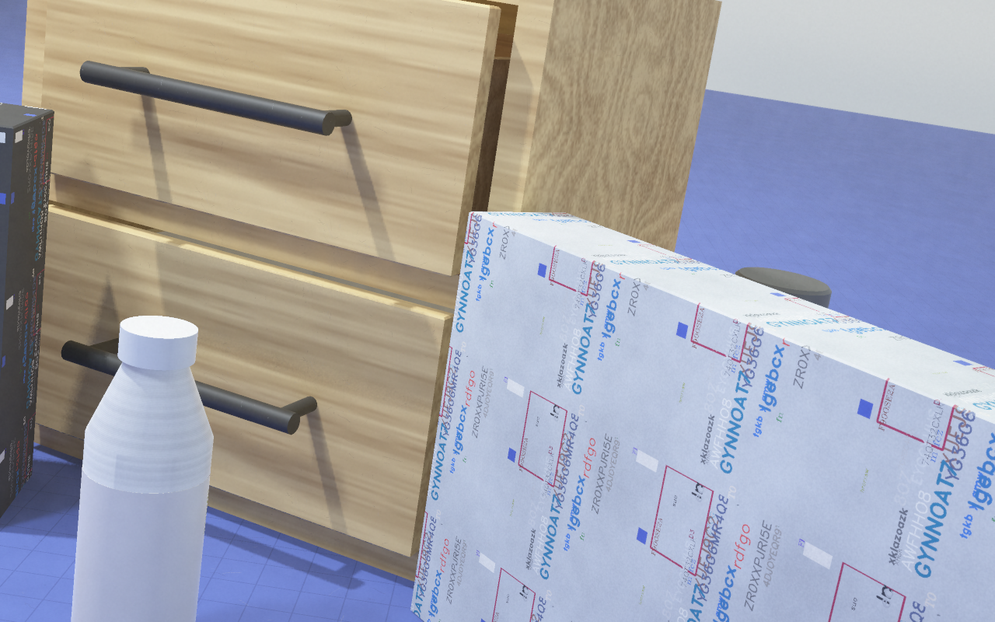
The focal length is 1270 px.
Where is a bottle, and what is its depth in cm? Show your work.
Position in the image: (144, 483)
Edge pixels: (83, 466), (209, 476)
Size in pixels = sqrt((209 - 83)^2 + (476 - 466)^2) = 126 px
Real size ≈ 4.9 cm
Distance from the camera = focal length * real size / size in pixels = 1270 * 4.9 / 126 = 49.4 cm
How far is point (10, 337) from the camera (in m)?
0.62
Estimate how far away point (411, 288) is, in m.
0.62
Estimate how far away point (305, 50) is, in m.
0.61
